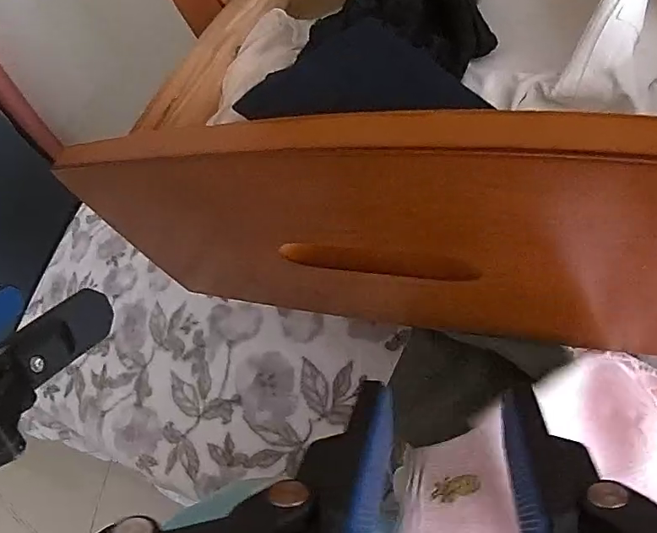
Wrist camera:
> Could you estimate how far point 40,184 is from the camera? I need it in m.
roughly 1.504 metres
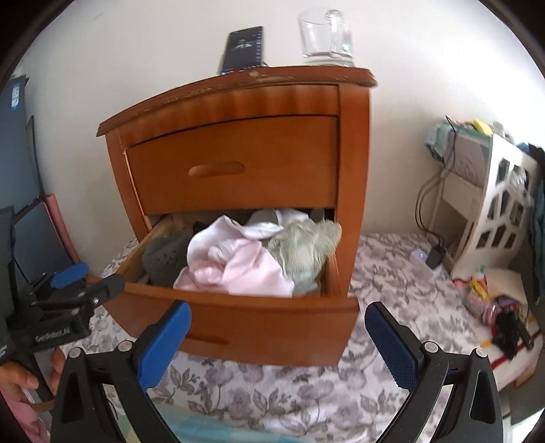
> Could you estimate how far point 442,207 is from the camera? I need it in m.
roughly 0.621 metres
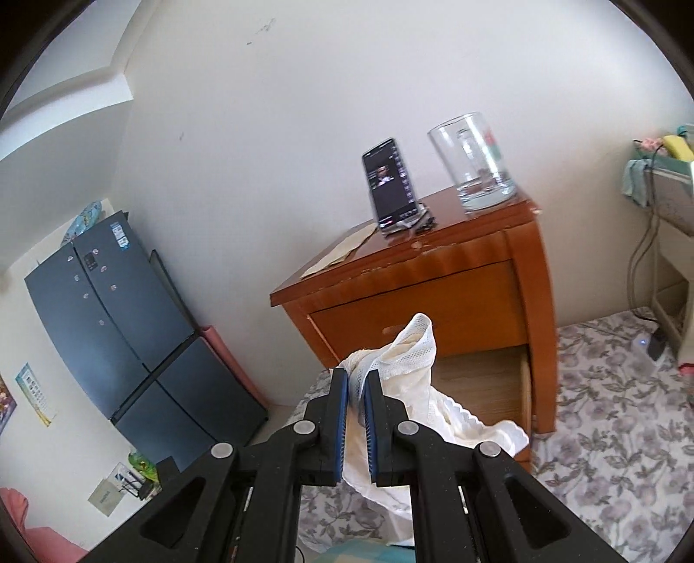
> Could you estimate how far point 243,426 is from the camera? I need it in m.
roughly 1.611 metres
